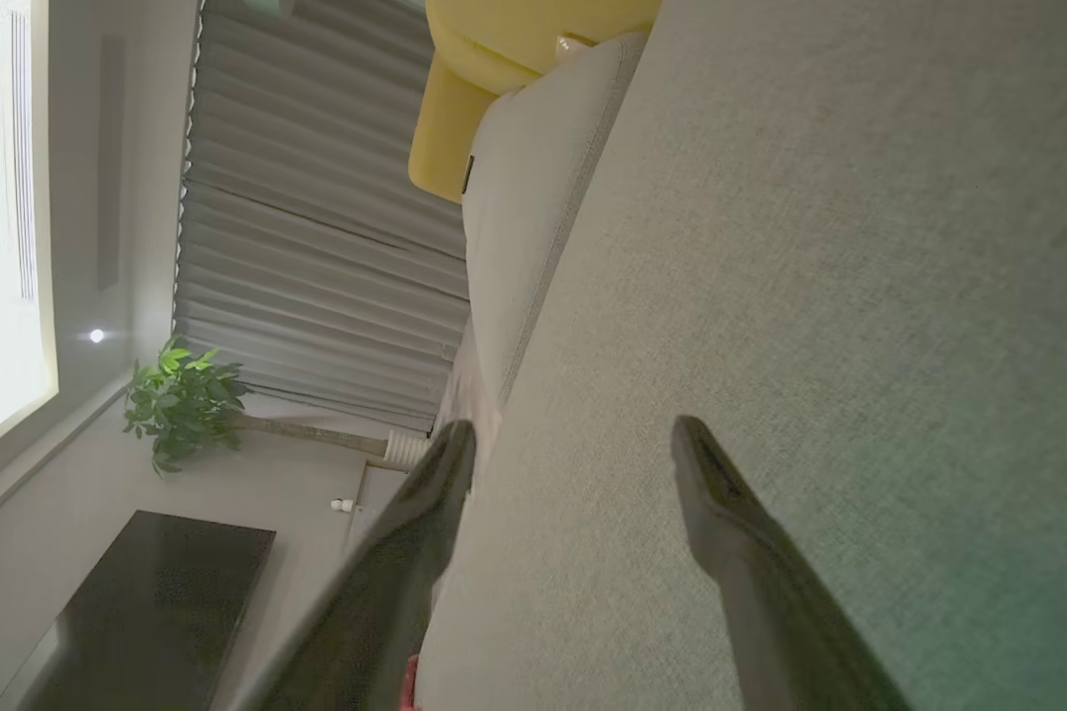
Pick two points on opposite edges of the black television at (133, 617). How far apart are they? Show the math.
Actual size ≈ 76.3 cm
Edge pixels: (73, 594), (228, 653)
Size in pixels = √((228 - 73)² + (653 - 594)²) = 166 px
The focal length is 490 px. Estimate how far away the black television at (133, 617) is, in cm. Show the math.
Depth = focal length · actual size / size in pixels = 490 · 76.3 / 166 = 225.2 cm
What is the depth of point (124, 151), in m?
3.047
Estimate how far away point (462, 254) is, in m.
3.860
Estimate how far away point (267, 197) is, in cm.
341.6
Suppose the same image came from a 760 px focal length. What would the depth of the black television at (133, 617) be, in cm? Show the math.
Depth = focal length · actual size / size in pixels = 760 · 76.3 / 166 = 349.3 cm
